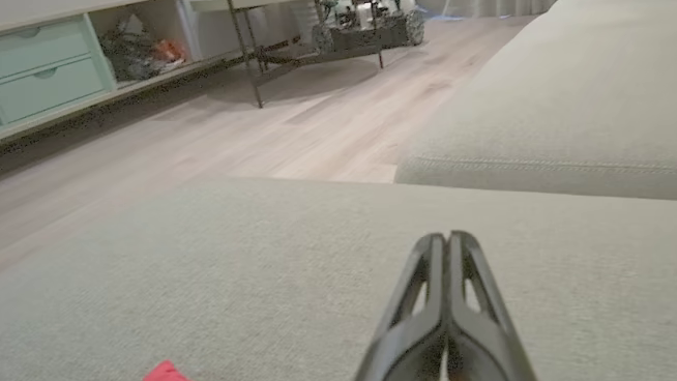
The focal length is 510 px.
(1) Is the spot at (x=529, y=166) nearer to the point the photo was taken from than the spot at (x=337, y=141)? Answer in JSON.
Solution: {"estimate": true}
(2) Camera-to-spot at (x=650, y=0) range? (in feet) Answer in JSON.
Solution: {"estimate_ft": 4.2}
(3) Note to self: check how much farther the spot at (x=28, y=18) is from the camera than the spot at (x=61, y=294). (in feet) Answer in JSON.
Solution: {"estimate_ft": 5.8}
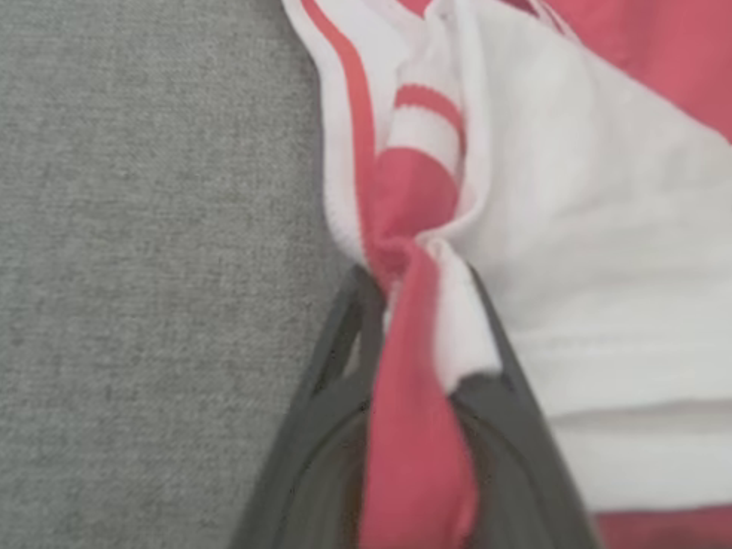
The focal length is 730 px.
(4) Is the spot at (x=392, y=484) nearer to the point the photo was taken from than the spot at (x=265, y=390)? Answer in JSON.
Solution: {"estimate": true}
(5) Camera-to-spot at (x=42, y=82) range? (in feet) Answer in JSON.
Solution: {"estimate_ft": 0.5}
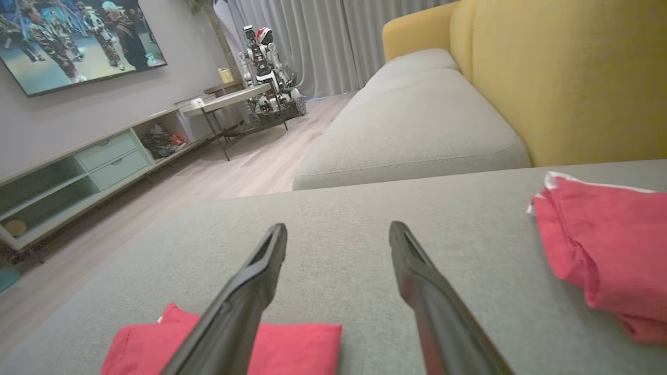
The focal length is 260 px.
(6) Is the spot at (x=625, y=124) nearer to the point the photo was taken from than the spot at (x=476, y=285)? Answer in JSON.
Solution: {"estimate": false}
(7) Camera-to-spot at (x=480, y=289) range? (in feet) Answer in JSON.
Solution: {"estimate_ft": 0.7}
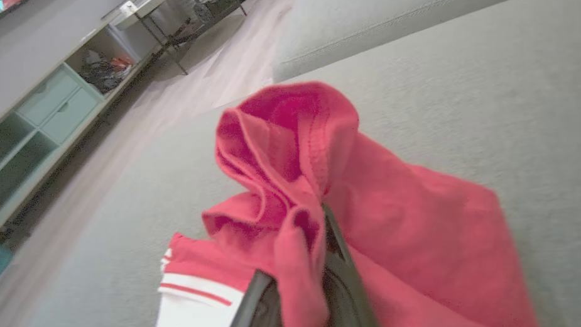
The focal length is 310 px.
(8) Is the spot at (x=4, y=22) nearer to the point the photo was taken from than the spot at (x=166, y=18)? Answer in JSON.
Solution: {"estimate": true}
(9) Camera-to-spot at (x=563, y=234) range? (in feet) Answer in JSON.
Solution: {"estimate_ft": 0.5}
